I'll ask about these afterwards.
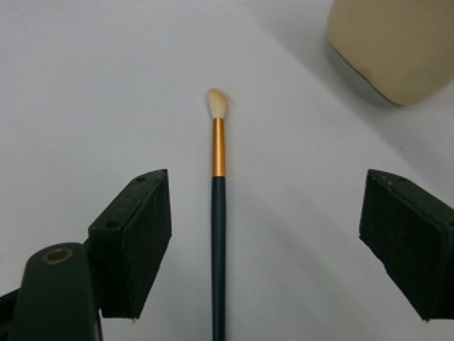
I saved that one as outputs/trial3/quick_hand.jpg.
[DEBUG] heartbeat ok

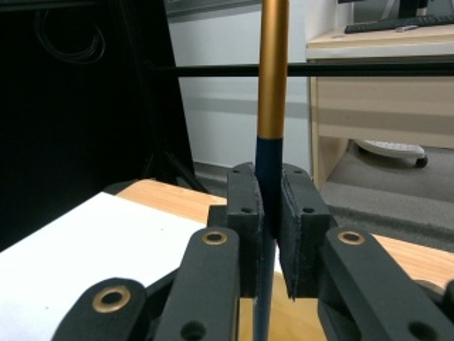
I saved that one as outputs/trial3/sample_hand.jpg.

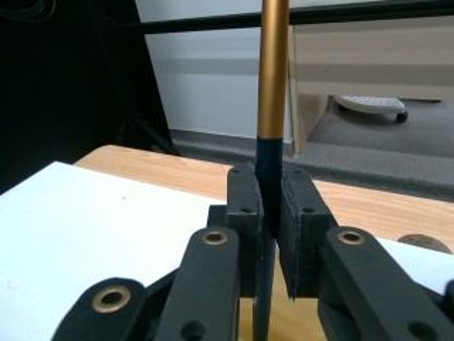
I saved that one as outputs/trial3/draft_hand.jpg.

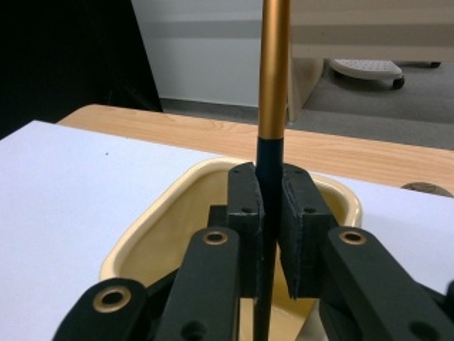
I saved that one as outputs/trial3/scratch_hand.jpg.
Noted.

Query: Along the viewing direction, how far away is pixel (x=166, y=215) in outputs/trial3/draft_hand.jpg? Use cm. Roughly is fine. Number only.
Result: 37
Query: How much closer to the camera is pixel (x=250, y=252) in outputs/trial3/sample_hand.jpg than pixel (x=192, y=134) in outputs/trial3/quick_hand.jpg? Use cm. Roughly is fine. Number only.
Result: 10
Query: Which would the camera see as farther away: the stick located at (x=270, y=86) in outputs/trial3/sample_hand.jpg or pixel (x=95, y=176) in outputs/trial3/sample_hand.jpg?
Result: pixel (x=95, y=176) in outputs/trial3/sample_hand.jpg
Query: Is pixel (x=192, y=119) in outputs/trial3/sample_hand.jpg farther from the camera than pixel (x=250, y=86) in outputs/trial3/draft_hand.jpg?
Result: Yes
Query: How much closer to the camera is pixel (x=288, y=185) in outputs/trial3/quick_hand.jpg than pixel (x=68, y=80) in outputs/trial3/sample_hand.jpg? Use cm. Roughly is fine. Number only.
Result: 109
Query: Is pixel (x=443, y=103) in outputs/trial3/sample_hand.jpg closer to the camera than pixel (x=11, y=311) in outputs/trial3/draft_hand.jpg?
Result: No
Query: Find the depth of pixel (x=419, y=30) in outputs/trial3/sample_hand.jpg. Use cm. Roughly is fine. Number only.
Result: 112
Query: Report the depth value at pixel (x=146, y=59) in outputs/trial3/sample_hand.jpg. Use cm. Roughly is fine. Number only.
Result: 143
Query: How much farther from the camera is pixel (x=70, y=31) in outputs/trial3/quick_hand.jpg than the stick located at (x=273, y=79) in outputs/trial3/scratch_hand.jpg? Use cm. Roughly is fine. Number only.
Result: 12
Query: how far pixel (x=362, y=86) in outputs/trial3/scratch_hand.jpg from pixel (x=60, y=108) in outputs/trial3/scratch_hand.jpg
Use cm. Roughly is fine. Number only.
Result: 149
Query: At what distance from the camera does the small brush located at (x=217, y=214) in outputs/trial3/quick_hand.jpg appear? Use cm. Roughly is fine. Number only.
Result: 16
